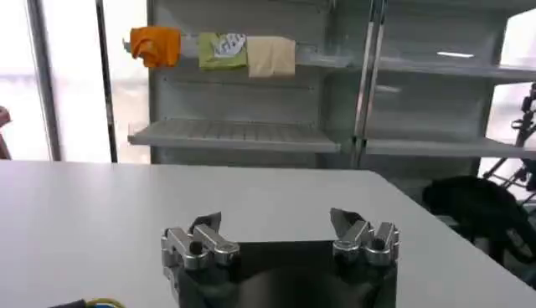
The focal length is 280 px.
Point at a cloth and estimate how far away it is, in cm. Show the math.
Position in the image: (155, 41)
Edges: (131, 47), (180, 47)
Size in pixels = 180 − 131 = 49 px
True size ≈ 18.6 cm
Depth = focal length × true size / size in pixels = 280 × 18.6 / 49 = 106.3 cm
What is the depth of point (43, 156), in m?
1.773
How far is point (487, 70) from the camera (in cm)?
123.6
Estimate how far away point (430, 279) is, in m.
0.310
